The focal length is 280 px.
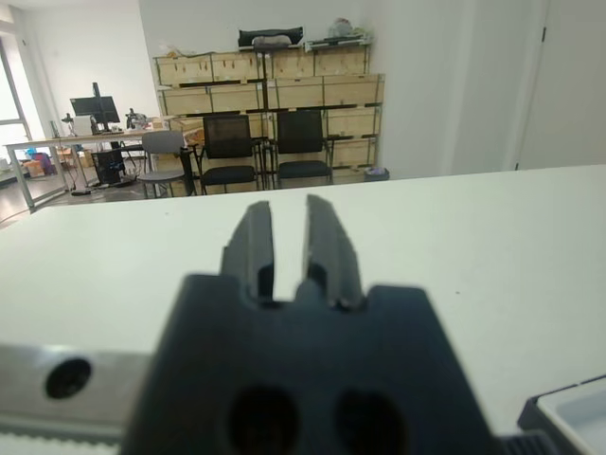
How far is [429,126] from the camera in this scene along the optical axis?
7.660 ft

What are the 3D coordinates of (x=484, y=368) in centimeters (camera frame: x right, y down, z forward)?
(14.7, 10.4, 20.6)

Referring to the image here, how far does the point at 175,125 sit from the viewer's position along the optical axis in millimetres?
2329

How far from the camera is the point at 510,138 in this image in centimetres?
194.8

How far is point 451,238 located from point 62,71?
15.354 ft

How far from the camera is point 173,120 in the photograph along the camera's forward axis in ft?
7.646

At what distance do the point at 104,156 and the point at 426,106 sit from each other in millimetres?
3343

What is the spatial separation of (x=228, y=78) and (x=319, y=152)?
3.354ft

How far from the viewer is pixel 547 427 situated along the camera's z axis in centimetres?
14.8

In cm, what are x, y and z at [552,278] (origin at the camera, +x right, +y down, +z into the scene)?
(29.5, 5.4, 30.4)

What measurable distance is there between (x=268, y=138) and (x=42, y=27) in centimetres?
330.4

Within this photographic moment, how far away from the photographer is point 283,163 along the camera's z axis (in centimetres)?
252.5

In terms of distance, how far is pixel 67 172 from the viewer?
3388 millimetres

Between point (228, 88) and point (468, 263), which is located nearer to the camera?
point (468, 263)

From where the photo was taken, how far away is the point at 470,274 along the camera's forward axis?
32.4 centimetres

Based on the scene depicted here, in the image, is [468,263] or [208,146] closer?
[468,263]

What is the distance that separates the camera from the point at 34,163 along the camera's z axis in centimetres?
348.2

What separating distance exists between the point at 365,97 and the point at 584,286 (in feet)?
8.736

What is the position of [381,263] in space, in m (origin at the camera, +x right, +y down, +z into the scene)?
(0.123, 0.044, 0.362)

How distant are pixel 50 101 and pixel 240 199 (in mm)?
4349

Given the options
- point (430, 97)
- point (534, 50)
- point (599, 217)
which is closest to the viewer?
point (599, 217)

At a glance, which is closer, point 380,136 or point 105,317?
point 105,317

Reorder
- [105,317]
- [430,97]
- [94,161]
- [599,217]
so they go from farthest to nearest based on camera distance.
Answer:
[94,161] → [430,97] → [599,217] → [105,317]
